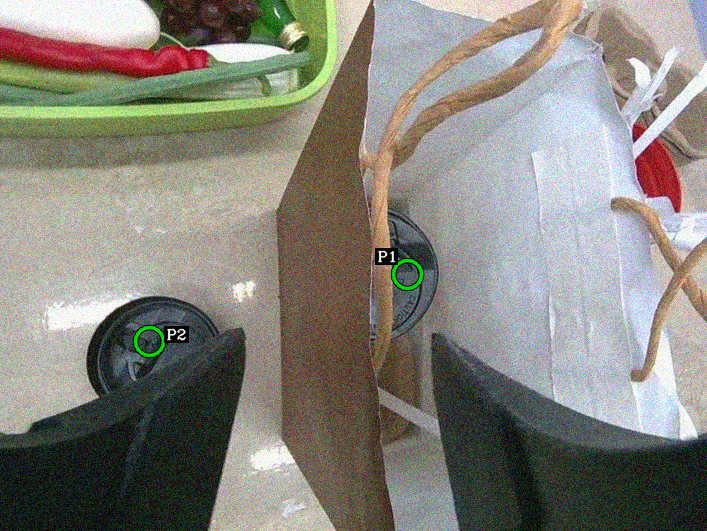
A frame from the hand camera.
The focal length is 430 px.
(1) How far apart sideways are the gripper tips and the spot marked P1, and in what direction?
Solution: right by 38mm
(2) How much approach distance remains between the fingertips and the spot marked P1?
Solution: roughly 100mm
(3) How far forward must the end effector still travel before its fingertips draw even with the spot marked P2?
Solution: roughly 100mm
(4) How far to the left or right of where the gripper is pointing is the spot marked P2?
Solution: left by 154mm
